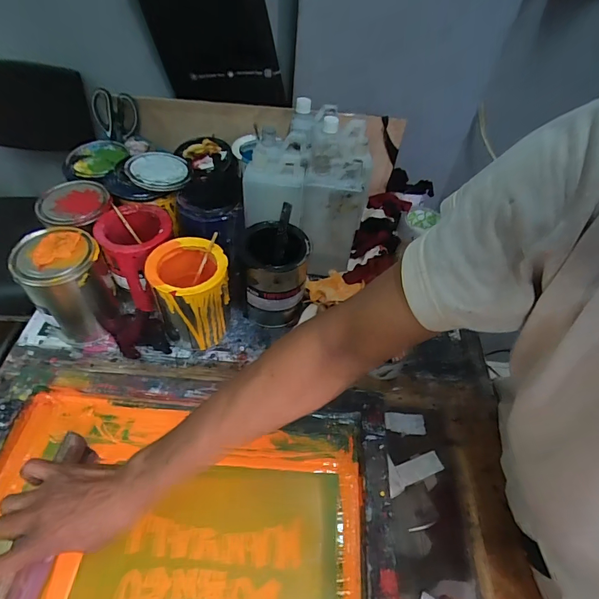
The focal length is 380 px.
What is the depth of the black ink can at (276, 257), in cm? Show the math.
Opposite edges: (284, 202), (284, 327)
Real span ≈ 20.6 cm
Span in pixels = 327 - 202 = 125 px
Depth = focal length · real span / span in pixels = 380 · 20.6 / 125 = 62.6 cm
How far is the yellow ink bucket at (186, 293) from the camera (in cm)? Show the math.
Opposite edges: (194, 237), (194, 348)
Real span ≈ 17.3 cm
Span in pixels = 348 - 237 = 111 px
Depth = focal length · real span / span in pixels = 380 · 17.3 / 111 = 59.2 cm
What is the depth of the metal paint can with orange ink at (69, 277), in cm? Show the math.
Opposite edges: (25, 236), (105, 334)
Real span ≈ 19.1 cm
Span in pixels = √((105 - 25)² + (334 - 236)²) = 127 px
Depth = focal length · real span / span in pixels = 380 · 19.1 / 127 = 57.1 cm
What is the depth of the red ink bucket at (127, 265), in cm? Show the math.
Opposite edges: (136, 204), (137, 310)
Real span ≈ 17.4 cm
Span in pixels = √((137 - 136)² + (310 - 204)²) = 106 px
Depth = focal length · real span / span in pixels = 380 · 17.4 / 106 = 62.4 cm
